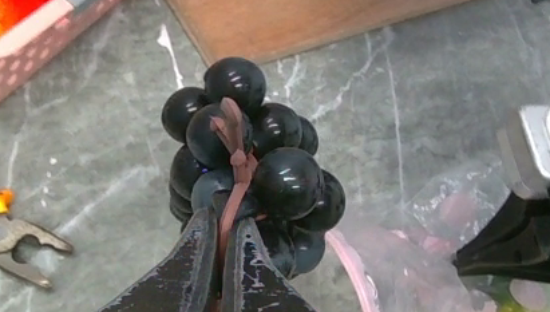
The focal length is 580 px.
(1) quick q: the spot at pixel (216,122) farther from cam than the spot at pixel (543,212)?
Solution: Nope.
(2) quick q: the spot at pixel (86,237) farther from cam than the spot at pixel (384,97)?
Solution: Nope.
(3) quick q: the spot at pixel (275,67) farther from cam than the spot at pixel (54,111)?
Solution: Yep.
(4) Compute the depth of the spot at pixel (38,90) in camera coordinates.
Solution: From the lens, the spot at pixel (38,90) is about 0.375 meters away.
(5) How far apart are the spot at pixel (54,111) and the spot at pixel (38,90) in real space, point to point?
Solution: The 3D distance between the spot at pixel (54,111) and the spot at pixel (38,90) comes to 0.018 meters.
(6) If you stretched a string from the spot at pixel (275,67) straight to the spot at pixel (543,212), how long would it be?
Solution: The spot at pixel (275,67) and the spot at pixel (543,212) are 0.242 meters apart.
